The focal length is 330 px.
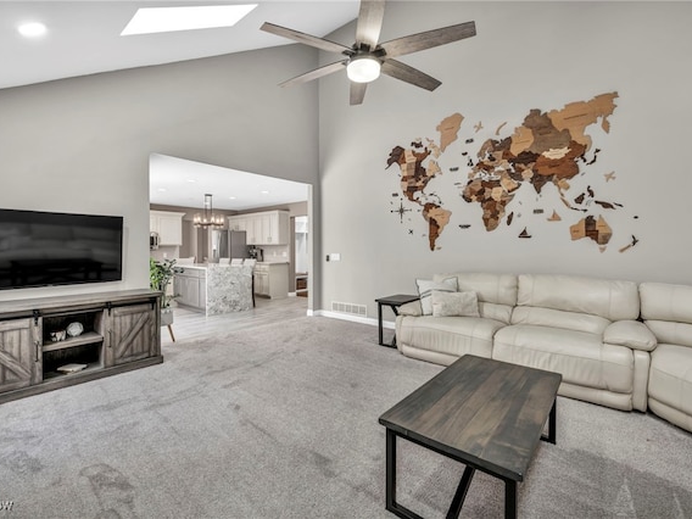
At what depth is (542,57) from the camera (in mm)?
3999

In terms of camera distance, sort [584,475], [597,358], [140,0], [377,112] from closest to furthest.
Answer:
[584,475], [140,0], [597,358], [377,112]

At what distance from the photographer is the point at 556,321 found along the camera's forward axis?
3449mm

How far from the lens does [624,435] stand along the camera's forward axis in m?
2.29

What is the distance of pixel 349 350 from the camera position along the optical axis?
160 inches

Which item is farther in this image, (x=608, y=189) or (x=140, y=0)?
(x=608, y=189)

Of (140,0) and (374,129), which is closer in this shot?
(140,0)

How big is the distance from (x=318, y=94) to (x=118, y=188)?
13.2 ft

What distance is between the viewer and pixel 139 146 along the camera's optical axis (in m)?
3.73

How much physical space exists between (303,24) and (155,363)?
4972mm

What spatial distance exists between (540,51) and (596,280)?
9.03 feet

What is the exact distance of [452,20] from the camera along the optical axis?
4648 mm

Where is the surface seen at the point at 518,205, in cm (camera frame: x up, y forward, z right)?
(66, 413, 210)

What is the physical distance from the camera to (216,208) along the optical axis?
10.4 m

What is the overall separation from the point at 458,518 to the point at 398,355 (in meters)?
2.37

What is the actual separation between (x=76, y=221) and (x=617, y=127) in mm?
5630

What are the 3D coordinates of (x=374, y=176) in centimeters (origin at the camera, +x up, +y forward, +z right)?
(135, 539, 45)

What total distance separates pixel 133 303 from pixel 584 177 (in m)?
5.02

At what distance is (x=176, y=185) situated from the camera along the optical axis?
21.2ft

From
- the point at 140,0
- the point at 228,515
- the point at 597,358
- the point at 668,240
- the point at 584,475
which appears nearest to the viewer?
the point at 228,515

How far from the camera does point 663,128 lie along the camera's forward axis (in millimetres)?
3374

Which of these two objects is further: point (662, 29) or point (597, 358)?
point (662, 29)

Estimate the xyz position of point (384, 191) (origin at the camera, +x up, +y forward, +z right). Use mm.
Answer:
(1069, 5274, 598)
